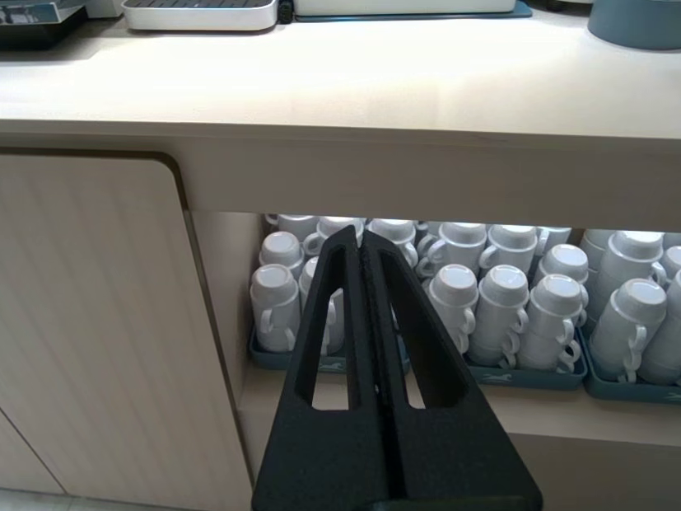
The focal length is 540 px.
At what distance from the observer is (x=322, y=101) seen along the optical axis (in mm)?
506

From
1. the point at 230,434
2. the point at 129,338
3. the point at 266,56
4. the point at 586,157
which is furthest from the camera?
the point at 230,434

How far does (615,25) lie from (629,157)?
0.726 feet

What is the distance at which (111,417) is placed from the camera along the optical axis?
32.63 inches

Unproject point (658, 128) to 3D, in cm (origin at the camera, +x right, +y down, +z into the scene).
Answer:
(26.8, -10.8, 47.0)

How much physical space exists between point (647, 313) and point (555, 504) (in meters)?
0.395

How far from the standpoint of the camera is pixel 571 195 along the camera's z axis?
0.504m

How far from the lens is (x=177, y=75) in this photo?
555mm

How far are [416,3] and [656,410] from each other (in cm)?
68.4

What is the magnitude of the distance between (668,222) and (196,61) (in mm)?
505

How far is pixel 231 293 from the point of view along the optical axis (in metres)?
0.739

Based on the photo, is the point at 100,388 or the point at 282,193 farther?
the point at 100,388

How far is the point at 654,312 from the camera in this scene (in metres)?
0.764

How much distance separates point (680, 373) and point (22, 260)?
923 mm

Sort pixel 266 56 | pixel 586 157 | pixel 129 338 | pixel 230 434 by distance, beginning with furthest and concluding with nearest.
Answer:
pixel 230 434 → pixel 129 338 → pixel 266 56 → pixel 586 157

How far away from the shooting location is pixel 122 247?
57.7 centimetres

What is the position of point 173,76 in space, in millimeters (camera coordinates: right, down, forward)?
(-175, -187, 555)

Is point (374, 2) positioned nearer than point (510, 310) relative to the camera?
Yes

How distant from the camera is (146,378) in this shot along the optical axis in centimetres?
74.7

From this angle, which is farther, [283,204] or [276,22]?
[276,22]

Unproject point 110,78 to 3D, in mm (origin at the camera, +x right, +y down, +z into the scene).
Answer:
(-241, -185, 553)

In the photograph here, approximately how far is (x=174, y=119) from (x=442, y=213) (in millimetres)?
265

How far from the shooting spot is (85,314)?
2.166 feet
